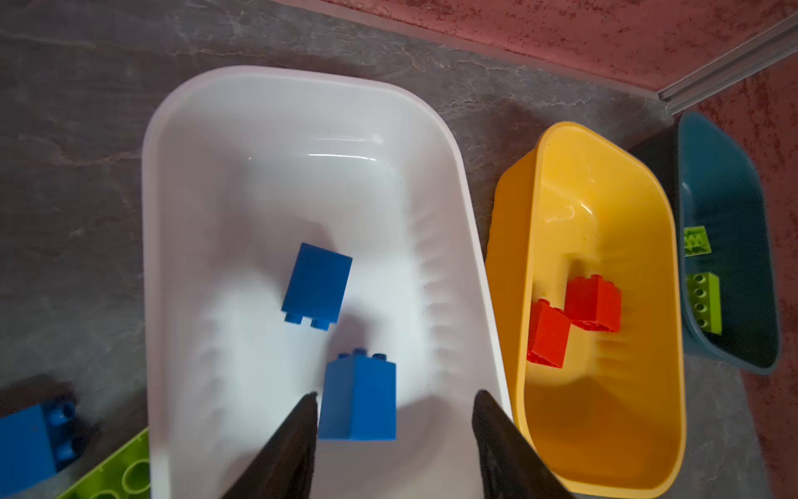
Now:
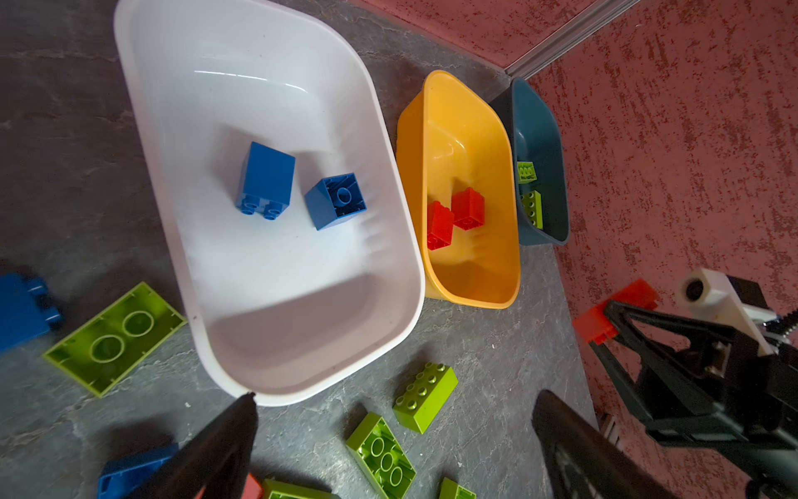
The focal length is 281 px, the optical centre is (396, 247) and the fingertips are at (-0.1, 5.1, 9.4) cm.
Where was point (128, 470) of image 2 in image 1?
out of view
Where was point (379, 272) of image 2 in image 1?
[450, 401]
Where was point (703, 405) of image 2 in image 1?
out of view
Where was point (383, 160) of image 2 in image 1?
[466, 260]
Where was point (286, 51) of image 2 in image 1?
[355, 124]
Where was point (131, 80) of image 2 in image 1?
[147, 204]
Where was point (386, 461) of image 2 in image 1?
out of view
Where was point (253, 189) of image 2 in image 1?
[295, 306]
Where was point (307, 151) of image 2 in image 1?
[373, 234]
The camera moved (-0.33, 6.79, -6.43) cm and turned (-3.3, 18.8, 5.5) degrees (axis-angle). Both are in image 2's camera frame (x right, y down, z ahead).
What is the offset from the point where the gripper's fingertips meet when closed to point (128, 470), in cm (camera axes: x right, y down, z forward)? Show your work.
Match in image 1: out of view, so can't triangulate
Depth by eye ~ 14.6 cm
Right of the camera ~ -14.0 cm
Down from the camera ~ 10.9 cm
From the fingertips = (right, down, depth) - fingertips = (-14.0, 10.9, 14.6) - (-0.1, 5.1, 9.4) = (-13.9, 5.8, 5.2) cm
Between the fingers? no
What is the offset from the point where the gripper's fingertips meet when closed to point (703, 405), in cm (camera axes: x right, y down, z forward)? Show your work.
Match in image 1: out of view, so can't triangulate
Depth by eye ~ 18.4 cm
Right of the camera ~ 20.2 cm
Down from the camera ~ 9.7 cm
From the fingertips = (right, down, depth) - fingertips = (20.2, 9.7, 18.4) - (-0.1, 5.1, 9.4) = (20.3, 4.6, 9.0) cm
Between the fingers? no
